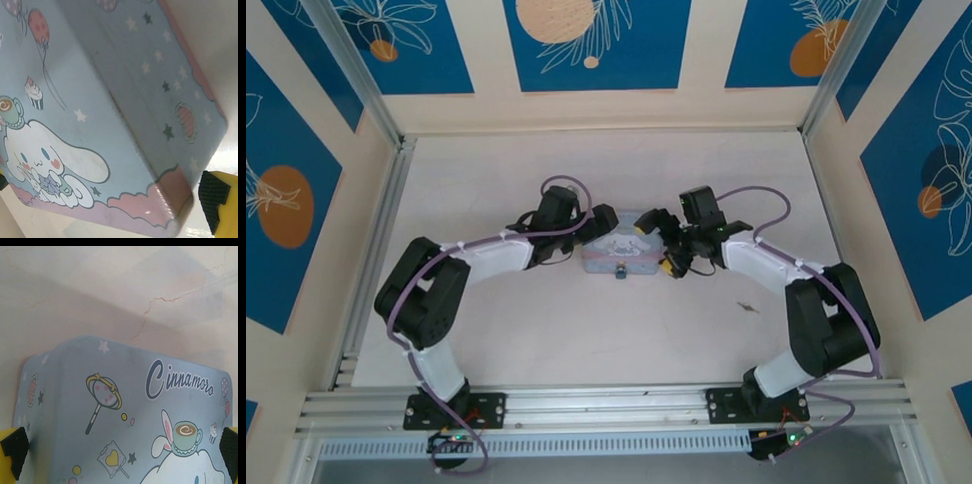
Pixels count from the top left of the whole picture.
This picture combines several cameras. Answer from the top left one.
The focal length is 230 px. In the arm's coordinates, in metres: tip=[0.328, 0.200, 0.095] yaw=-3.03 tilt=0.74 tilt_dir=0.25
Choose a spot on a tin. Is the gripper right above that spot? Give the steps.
Tin: at (93, 77)
Going straight down, the gripper lands at: (98, 172)
Gap right in the picture ≈ -0.005 m
Gap up in the picture ≈ 0.044 m
Picture right, in the arm's axes = (cos(yaw), sin(yaw)) = (cos(-3.03), sin(-3.03)) = (-0.994, -0.111)
Picture up, in the arm's axes = (-sin(yaw), cos(yaw)) = (0.111, -0.994)
Move = gap right × picture right + gap up × picture up = -0.005 × (-0.994, -0.111) + 0.044 × (0.111, -0.994) = (0.010, -0.043) m
New position = tip + move = (0.328, 0.200) + (0.010, -0.043) = (0.338, 0.157) m
Distance to move = √(0.010² + (-0.043)²) = 0.044 m
Lined up (within 0.02 m)? 0.044 ≥ 0.02, so no
